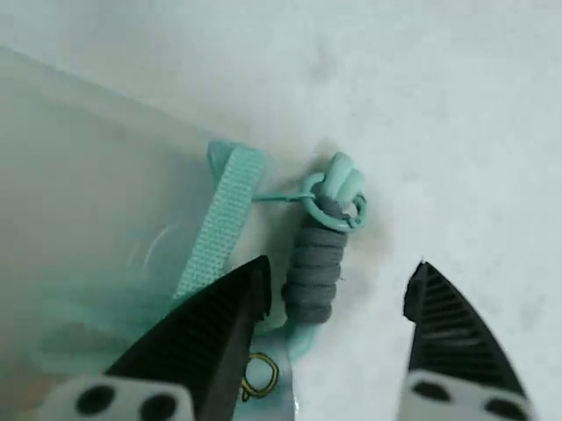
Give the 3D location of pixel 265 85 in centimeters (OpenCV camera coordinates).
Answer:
(-0.9, -4.5, 14.1)

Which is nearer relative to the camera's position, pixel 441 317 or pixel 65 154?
pixel 441 317

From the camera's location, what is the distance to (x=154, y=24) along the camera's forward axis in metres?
0.137

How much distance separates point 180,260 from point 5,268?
58 mm

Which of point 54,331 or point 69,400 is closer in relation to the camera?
point 69,400

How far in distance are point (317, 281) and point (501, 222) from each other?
0.253ft

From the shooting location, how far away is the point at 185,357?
0.090 metres

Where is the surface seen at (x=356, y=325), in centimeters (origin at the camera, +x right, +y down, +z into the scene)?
(2.4, 4.3, 14.7)

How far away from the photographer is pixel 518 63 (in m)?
0.150

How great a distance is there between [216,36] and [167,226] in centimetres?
6.9

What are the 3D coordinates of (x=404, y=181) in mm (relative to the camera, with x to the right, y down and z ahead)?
(42, -11, 147)

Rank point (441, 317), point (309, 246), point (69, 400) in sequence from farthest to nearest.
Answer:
point (309, 246) > point (441, 317) > point (69, 400)

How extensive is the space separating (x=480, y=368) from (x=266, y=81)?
109mm

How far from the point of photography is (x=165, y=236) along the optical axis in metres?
0.139

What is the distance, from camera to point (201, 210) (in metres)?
0.139

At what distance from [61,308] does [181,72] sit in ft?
0.298

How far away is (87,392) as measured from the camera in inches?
2.97

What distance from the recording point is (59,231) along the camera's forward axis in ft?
0.442

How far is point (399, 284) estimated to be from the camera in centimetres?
14.8

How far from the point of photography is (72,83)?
13.4 cm

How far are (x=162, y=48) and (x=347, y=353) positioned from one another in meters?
0.127

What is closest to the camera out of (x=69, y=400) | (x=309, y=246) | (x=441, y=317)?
(x=69, y=400)

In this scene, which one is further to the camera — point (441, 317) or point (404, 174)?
point (404, 174)
